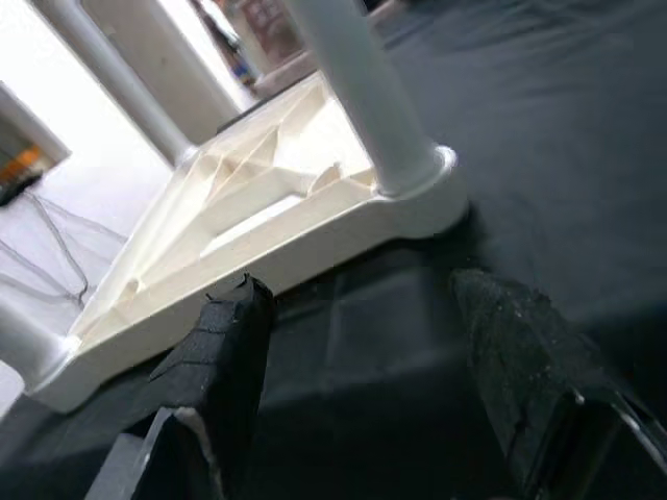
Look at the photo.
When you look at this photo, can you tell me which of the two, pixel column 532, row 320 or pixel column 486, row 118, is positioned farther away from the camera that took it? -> Between pixel column 532, row 320 and pixel column 486, row 118, the one lying at greater depth is pixel column 486, row 118.
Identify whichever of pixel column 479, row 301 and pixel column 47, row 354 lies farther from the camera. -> Of pixel column 479, row 301 and pixel column 47, row 354, the one with the larger depth is pixel column 47, row 354.
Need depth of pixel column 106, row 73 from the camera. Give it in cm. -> Looking through the camera, pixel column 106, row 73 is about 54.9 centimetres away.
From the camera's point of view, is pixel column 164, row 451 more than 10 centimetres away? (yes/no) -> No.
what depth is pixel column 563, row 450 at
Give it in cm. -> The camera depth at pixel column 563, row 450 is 6.4 centimetres.
